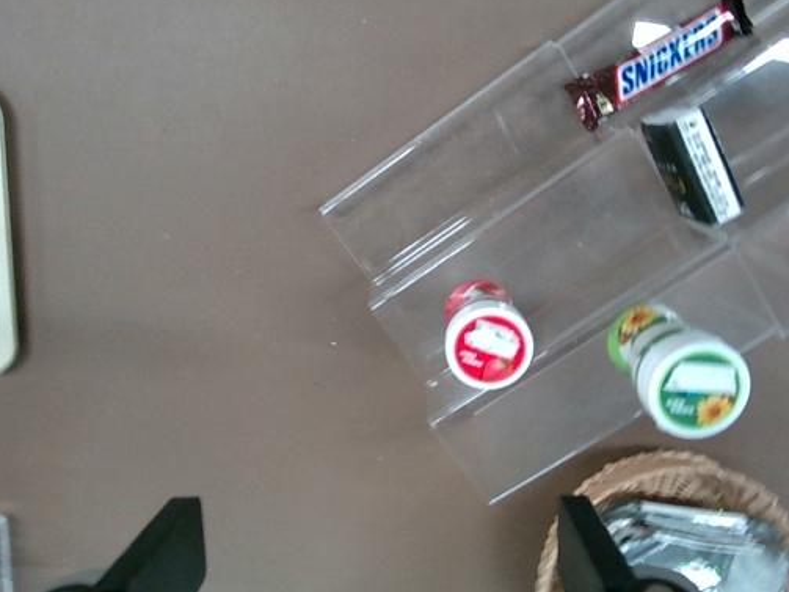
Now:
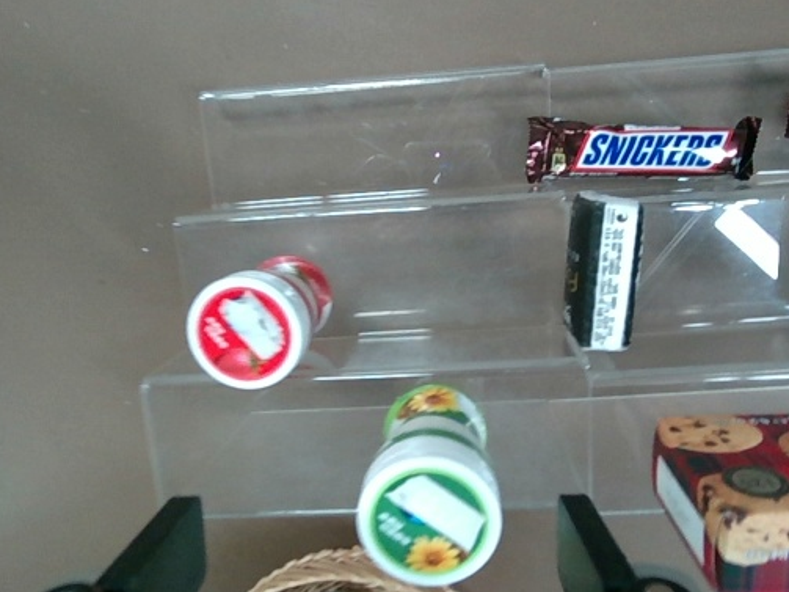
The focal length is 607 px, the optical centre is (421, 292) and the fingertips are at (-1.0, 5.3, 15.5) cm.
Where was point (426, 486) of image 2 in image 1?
[685, 369]
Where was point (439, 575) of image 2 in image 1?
[723, 421]
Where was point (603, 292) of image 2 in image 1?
[707, 181]
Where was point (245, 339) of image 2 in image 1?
[492, 352]
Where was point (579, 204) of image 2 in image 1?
[652, 131]
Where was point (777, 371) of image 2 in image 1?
out of view
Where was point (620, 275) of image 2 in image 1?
[713, 162]
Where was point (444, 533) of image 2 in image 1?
[713, 391]
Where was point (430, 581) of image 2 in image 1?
[717, 429]
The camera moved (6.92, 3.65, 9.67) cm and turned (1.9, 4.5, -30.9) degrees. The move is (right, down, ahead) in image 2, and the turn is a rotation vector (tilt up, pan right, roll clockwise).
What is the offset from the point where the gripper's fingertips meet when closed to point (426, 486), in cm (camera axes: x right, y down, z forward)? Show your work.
Same point in image 1: (685, 369)
Lens distortion: small
Without the rotation = (685, 369) rotated by (-1.9, -4.5, 30.9) degrees = (554, 497)
Shift in x = 554 - 426 = 128 px
Pixels from centre = 554 - 421 = 133 px
Depth = (focal length * move right - pixels from centre * move ahead) / shift = (607 * 6.92 - 133 * 9.67) / 128 = (4200.44 - 1286.11) / 128 = 2914.33 / 128 = 22.8 cm
Right of the camera = (x - centre x) * depth / focal length = (426 - 421) * 22.8 / 607 = 0.2 cm
Down from the camera = (y - centre y) * depth / focal length = (486 - 292) * 22.8 / 607 = 7.3 cm
From the fingertips = (right, down, depth) - fingertips = (0.2, 7.3, 22.8) - (-1.0, 5.3, 15.5) = (1.2, 2.0, 7.3) cm
If I closed now, would that point be between the fingertips? no
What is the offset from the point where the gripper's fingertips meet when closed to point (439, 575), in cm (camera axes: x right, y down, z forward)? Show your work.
Same point in image 1: (723, 421)
Lens distortion: small
Without the rotation = (723, 421) rotated by (-1.9, -4.5, 30.9) degrees = (560, 560)
Shift in x = 560 - 439 = 121 px
Pixels from centre = 560 - 421 = 139 px
Depth = (focal length * move right - pixels from centre * move ahead) / shift = (607 * 6.92 - 139 * 9.67) / 121 = (4200.44 - 1344.13) / 121 = 2856.31 / 121 = 23.6 cm
Right of the camera = (x - centre x) * depth / focal length = (439 - 421) * 23.6 / 607 = 0.7 cm
Down from the camera = (y - centre y) * depth / focal length = (575 - 292) * 23.6 / 607 = 11.0 cm
From the fingertips = (right, down, depth) - fingertips = (0.7, 11.0, 23.6) - (-1.0, 5.3, 15.5) = (1.7, 5.7, 8.1) cm
If I closed now, would that point be between the fingertips? no
